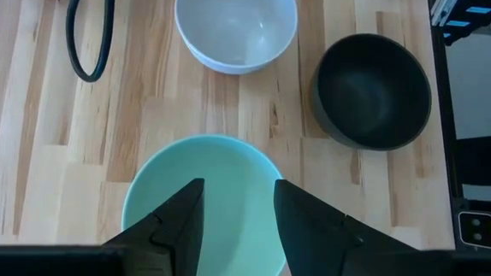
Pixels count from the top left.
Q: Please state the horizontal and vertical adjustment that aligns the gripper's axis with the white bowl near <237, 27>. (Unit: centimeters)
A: 1.5 cm to the right and 7.9 cm up
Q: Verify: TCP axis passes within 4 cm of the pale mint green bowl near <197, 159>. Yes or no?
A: no
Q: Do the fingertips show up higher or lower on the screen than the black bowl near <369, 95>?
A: lower
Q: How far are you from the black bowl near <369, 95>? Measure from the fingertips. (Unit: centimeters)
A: ~37.0 cm
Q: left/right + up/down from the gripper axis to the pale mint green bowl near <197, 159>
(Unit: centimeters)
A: 3.1 cm to the left and 4.5 cm down
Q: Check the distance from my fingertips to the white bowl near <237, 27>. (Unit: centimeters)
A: ~35.0 cm
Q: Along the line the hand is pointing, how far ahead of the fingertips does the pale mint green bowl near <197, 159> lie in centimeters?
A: ~14.1 cm
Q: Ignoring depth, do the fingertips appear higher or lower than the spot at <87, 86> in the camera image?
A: lower
